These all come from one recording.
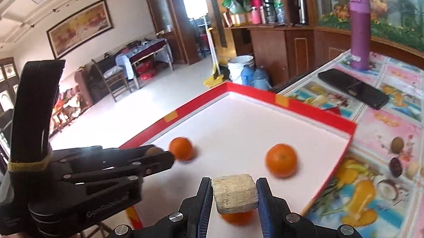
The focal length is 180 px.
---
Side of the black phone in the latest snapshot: right.
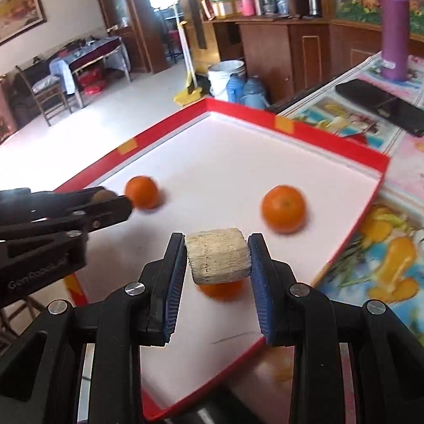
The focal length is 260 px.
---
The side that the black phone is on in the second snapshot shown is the right.
